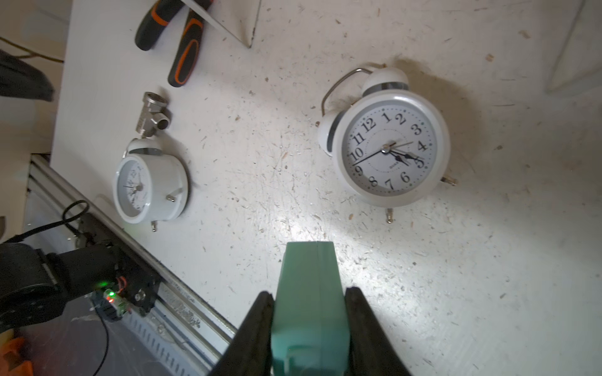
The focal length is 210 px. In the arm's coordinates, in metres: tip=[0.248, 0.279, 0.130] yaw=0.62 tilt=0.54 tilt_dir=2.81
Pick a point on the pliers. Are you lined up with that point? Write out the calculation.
Pliers: pixel (157, 13)
Going straight down, the gripper lands at: (307, 304)
Error right in the image ≈ -0.227 m
Error up in the image ≈ 0.236 m
Image right, in the arm's axes = (cos(yaw), sin(yaw)) = (cos(0.62), sin(0.62)) = (0.814, 0.581)
Image up, in the arm's axes = (-sin(yaw), cos(yaw)) = (-0.581, 0.814)
Move = error right · image right + error up · image up = -0.227 · (0.814, 0.581) + 0.236 · (-0.581, 0.814) = (-0.322, 0.060) m
Target = tip + move = (0.248, 0.279) + (-0.322, 0.060) = (-0.074, 0.339) m
Distance to move = √((-0.322)² + 0.060²) = 0.328 m
Lined up (within 0.02 m)? 0.328 ≥ 0.02, so no
